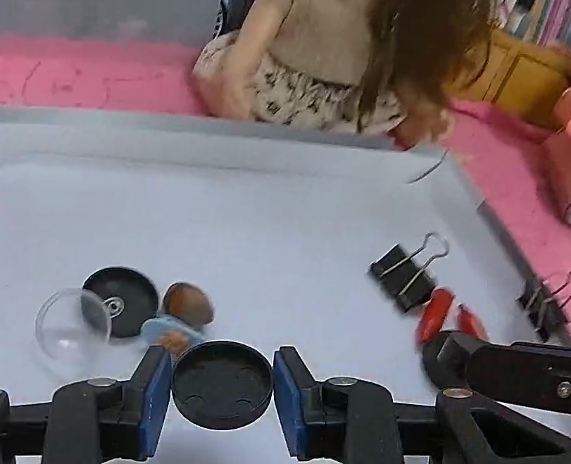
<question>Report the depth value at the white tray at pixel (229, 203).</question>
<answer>Roughly 29.2 centimeters from the viewpoint.</answer>
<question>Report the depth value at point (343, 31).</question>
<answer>Roughly 34.8 centimeters from the viewpoint.</answer>
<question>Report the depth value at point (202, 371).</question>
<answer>Roughly 16.3 centimeters from the viewpoint.</answer>
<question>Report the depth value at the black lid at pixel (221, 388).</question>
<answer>Roughly 16.1 centimeters from the viewpoint.</answer>
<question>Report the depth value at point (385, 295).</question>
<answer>Roughly 28.1 centimeters from the viewpoint.</answer>
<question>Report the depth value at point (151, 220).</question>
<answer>Roughly 26.4 centimeters from the viewpoint.</answer>
